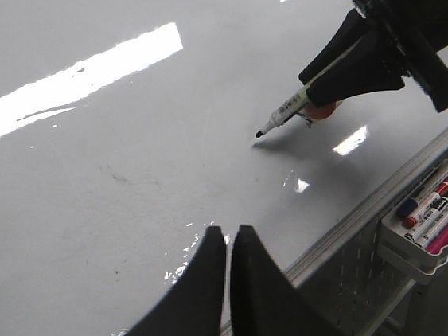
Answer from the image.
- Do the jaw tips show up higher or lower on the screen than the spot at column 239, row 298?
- In the photo, the jaw tips appear higher than the spot at column 239, row 298.
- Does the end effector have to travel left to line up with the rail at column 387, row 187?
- No.
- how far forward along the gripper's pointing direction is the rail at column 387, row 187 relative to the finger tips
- 275 millimeters or so.
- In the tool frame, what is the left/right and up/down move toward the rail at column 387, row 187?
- The gripper should go 172 millimeters to the right and 119 millimeters down.
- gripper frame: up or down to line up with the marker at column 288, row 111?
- The gripper should go down.
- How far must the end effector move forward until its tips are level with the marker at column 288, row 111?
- Still 235 millimeters.
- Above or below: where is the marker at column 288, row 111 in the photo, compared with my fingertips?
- In the photo, the marker at column 288, row 111 is above the fingertips.
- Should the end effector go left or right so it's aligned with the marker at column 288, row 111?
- From what I can see, right.
